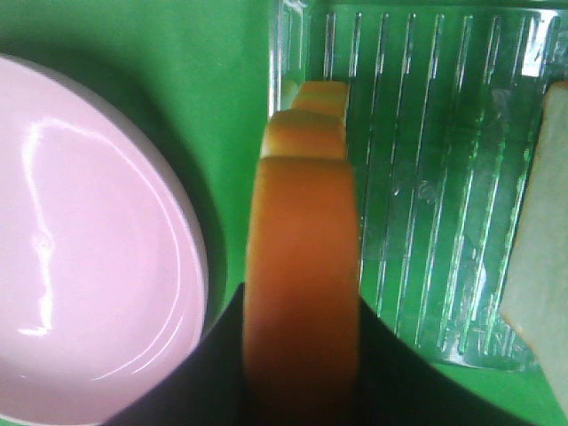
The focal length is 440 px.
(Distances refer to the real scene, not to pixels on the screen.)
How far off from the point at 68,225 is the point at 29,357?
0.098 m

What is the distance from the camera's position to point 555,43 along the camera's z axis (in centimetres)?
18.8

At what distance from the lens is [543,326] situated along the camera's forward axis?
0.173 meters

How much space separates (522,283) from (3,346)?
0.976 ft

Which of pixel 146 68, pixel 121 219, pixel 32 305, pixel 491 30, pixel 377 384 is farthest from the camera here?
pixel 32 305

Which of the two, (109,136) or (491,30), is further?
(109,136)

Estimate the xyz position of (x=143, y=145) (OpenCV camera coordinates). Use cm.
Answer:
(-6.9, -2.5, 21.9)

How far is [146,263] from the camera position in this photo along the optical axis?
24.7 cm

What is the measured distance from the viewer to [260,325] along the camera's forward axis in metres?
0.069

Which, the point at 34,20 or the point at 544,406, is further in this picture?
the point at 544,406

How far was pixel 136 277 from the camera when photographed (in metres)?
0.251

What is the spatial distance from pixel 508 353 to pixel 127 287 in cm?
21.0

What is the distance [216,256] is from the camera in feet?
0.803

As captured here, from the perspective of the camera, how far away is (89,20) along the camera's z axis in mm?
217

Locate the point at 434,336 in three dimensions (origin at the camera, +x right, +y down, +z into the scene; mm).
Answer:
(80, 74, 238)

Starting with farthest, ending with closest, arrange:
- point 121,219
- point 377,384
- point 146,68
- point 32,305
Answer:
point 32,305, point 121,219, point 146,68, point 377,384

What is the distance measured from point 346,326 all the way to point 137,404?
0.111ft

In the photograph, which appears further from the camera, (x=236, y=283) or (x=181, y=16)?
(x=236, y=283)

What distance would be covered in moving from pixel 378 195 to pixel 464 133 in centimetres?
4.8

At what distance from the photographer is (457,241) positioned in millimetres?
220

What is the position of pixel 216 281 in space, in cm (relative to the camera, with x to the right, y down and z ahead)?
(-3.8, 4.8, 25.0)

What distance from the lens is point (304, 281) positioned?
2.69 inches
